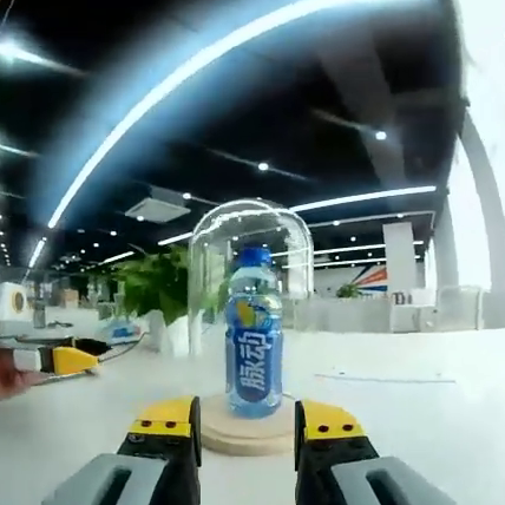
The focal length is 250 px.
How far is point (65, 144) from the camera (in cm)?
216.6
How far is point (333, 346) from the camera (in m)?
0.778
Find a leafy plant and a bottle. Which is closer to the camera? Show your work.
Leafy plant: at (156, 279), depth ≈ 61.8 cm
Bottle: at (255, 307), depth ≈ 27.5 cm
Compare the depths: 27.5 < 61.8
Closer: bottle
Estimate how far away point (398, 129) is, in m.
2.335
